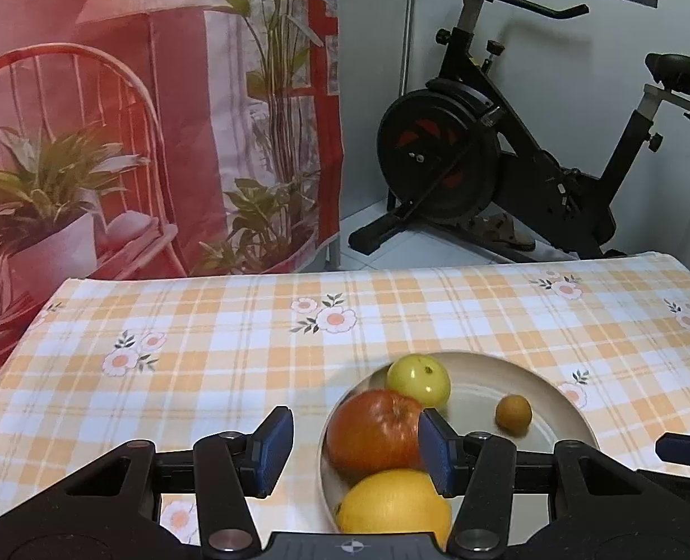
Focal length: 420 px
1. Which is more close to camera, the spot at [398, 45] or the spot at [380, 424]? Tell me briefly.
the spot at [380, 424]
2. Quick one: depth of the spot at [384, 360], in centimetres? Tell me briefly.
About 35.5 centimeters.
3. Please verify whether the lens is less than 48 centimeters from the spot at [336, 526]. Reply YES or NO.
YES
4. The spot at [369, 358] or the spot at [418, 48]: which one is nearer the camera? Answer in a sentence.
It looks like the spot at [369, 358] is nearer.
